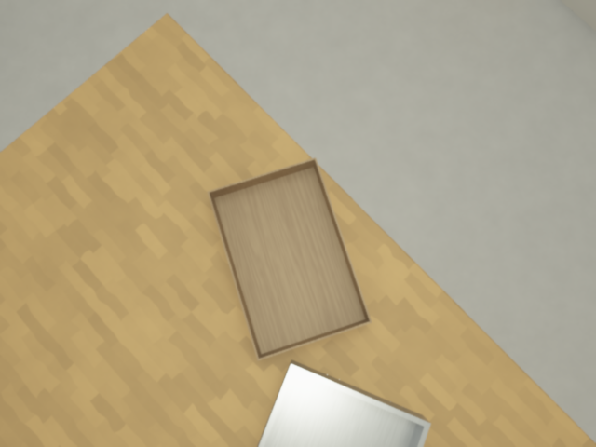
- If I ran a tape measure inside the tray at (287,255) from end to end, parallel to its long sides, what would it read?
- 20.0 cm.
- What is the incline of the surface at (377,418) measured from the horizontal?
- 0 deg.
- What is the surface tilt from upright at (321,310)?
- 90 deg.
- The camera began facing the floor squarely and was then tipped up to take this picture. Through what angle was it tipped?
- 9 deg.
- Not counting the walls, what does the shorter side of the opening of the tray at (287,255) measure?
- 13.2 cm.
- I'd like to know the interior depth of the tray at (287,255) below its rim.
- 3.2 cm.
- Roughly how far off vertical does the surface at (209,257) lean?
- 90 deg.
